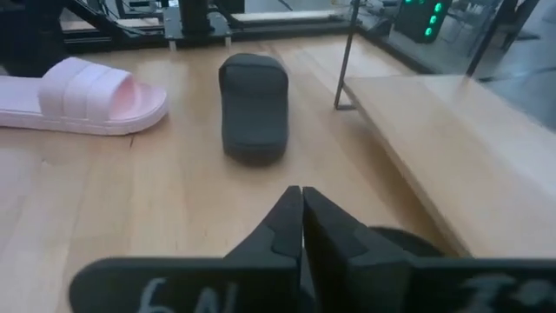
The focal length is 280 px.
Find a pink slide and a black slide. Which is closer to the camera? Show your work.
Pink slide: pixel (88, 99), depth ≈ 31.7 cm
Black slide: pixel (252, 74), depth ≈ 37.6 cm
Depths: 31.7 < 37.6
Answer: pink slide
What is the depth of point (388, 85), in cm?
38.0
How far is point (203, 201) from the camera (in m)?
0.28
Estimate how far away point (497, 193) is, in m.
0.24
